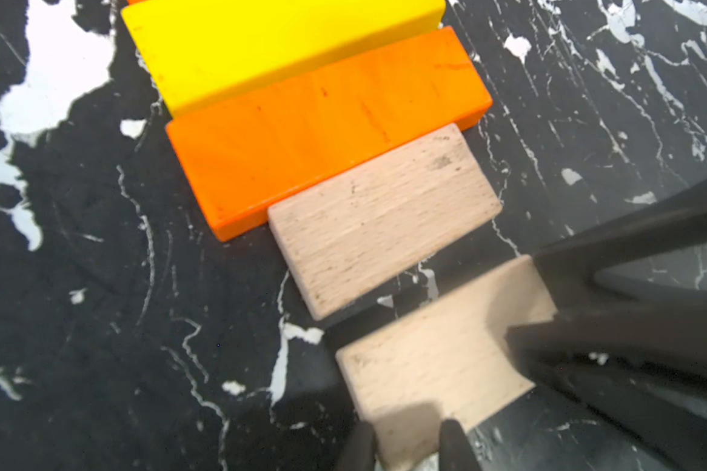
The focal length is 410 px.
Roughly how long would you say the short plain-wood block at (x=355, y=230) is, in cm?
I'd say 5.5 centimetres.
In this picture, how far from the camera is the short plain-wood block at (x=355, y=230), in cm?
About 10.2 centimetres from the camera.
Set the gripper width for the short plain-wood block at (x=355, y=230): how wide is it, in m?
I'd put it at 0.028 metres.
